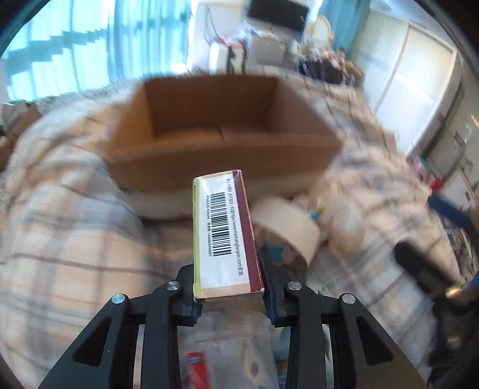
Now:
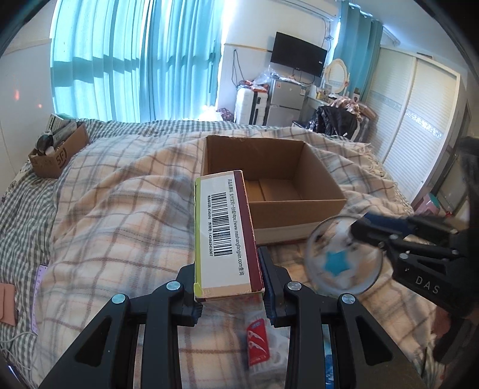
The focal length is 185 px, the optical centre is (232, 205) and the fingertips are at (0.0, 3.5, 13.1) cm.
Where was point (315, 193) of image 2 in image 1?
[295, 136]
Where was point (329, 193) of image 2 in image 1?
[317, 136]
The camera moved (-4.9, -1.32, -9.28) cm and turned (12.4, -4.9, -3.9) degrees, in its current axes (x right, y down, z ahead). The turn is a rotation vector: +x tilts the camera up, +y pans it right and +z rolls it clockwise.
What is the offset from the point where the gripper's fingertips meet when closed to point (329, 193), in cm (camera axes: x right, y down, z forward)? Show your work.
In image 1: (317, 136)
Lens distortion: too large to triangulate
Depth ≈ 29.1 cm
Right of the camera ≈ 16.9 cm
Down from the camera ≈ -2.0 cm
From the fingertips = (right, down, depth) - fingertips = (16.9, -2.0, 29.1) - (0.0, 3.5, 13.1) = (16.9, -5.5, 16.0) cm
Between the fingers? no
